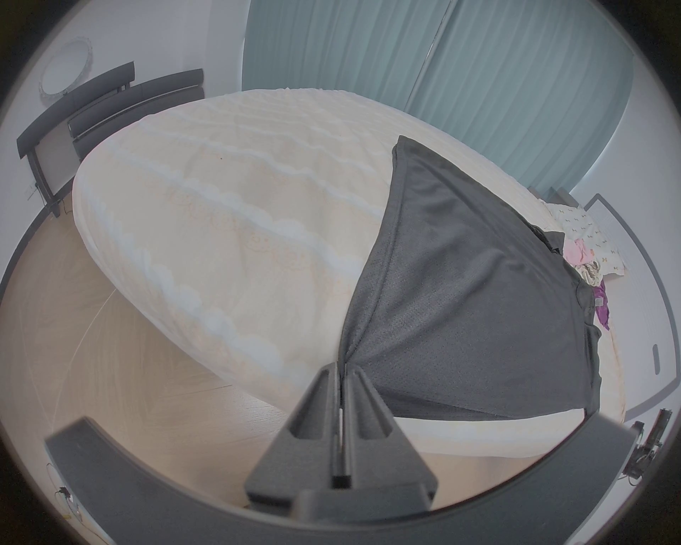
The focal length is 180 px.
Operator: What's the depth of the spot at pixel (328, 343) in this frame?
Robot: 96mm.
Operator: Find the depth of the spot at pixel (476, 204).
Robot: 230mm.
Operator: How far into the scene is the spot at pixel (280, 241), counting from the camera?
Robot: 120mm.
